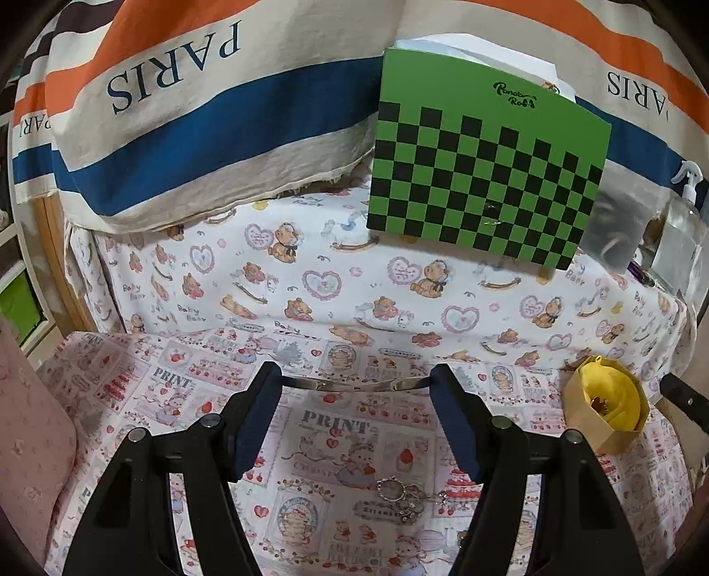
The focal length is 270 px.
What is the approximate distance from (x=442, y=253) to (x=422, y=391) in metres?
0.127

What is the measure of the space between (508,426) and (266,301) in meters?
0.252

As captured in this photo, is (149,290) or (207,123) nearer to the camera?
(207,123)

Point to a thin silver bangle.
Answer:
(355, 384)

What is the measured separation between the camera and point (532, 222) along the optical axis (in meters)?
0.163

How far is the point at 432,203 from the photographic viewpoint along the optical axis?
0.566 feet

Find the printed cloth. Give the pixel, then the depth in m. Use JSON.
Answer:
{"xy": [337, 426], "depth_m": 0.203}

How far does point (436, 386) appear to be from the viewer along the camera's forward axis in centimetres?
10.2

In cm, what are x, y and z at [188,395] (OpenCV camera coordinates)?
(-15.8, 9.5, 21.3)

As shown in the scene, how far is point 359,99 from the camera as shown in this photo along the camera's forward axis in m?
0.189

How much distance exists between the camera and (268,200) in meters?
0.228

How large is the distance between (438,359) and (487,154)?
0.681 feet

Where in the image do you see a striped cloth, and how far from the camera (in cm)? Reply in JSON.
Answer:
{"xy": [200, 111], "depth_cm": 15.4}

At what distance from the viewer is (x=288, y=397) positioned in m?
0.223

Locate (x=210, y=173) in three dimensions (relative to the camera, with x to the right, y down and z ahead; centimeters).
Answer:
(-12.1, -10.4, 19.1)

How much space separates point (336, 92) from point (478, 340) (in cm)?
26.8

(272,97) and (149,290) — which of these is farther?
(149,290)

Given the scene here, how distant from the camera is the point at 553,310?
0.220m

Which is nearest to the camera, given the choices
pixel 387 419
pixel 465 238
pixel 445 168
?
pixel 445 168

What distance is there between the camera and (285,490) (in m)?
0.155

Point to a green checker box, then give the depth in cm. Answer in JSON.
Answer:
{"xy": [483, 177], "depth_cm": 15.4}
